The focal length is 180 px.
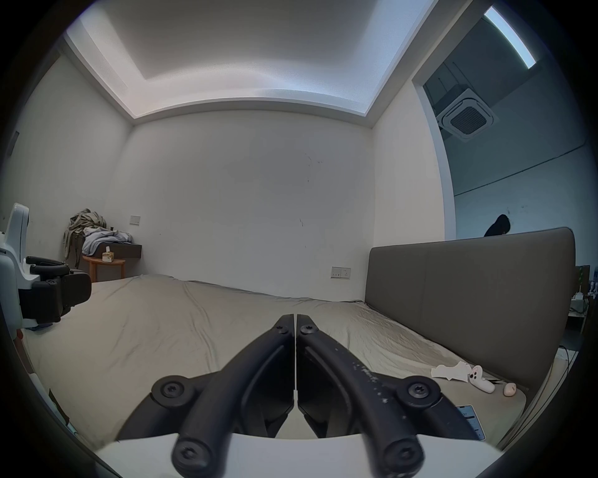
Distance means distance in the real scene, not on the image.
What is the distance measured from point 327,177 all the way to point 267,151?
24.67 inches

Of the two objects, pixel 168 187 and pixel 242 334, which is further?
pixel 168 187

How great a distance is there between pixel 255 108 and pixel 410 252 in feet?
6.56

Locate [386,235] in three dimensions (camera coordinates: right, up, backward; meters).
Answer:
(0.713, 0.035, -1.341)

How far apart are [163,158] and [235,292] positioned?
1665 mm

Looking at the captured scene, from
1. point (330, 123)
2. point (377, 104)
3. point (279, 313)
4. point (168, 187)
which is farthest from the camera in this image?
point (330, 123)

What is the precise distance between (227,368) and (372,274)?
1.48m

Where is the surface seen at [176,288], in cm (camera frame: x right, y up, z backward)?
(-92.9, -36.7, -109.3)

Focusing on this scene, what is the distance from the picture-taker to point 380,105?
129.1 cm

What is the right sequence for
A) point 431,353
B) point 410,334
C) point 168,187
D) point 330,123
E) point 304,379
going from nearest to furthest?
point 304,379 < point 431,353 < point 410,334 < point 168,187 < point 330,123

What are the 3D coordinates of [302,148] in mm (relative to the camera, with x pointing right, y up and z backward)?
(29, 880, -1568)

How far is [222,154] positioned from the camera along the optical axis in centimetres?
149.9

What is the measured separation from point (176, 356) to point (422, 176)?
59.49 inches

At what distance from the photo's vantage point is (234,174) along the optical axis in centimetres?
149.6

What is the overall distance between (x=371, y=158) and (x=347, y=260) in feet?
3.56

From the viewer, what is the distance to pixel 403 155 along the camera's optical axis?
111.1 centimetres

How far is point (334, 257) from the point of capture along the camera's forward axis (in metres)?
1.51

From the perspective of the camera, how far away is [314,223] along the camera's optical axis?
1523 mm

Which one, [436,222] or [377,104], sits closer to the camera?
[436,222]

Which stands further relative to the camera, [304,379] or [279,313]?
[279,313]

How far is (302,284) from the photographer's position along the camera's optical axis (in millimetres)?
1478

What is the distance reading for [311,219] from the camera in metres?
1.52

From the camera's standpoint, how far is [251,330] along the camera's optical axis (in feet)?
2.37
